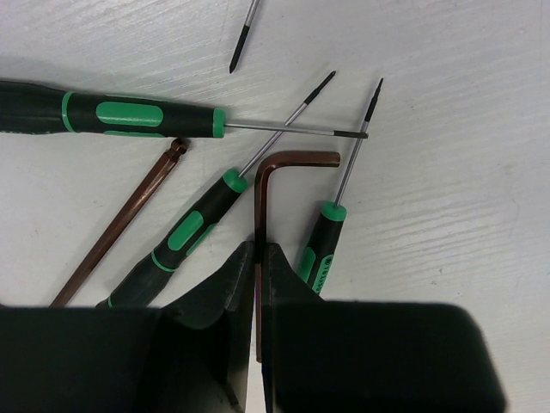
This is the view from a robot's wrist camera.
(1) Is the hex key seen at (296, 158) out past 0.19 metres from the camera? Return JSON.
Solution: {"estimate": false}
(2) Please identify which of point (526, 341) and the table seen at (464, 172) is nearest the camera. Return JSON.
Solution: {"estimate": "table seen at (464, 172)"}
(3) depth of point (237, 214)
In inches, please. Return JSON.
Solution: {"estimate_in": 5.4}
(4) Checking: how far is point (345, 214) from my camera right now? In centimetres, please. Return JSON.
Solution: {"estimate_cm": 13.3}
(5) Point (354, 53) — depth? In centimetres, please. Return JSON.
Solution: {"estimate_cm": 10.6}
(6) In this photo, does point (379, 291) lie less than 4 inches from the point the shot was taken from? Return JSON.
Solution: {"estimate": false}
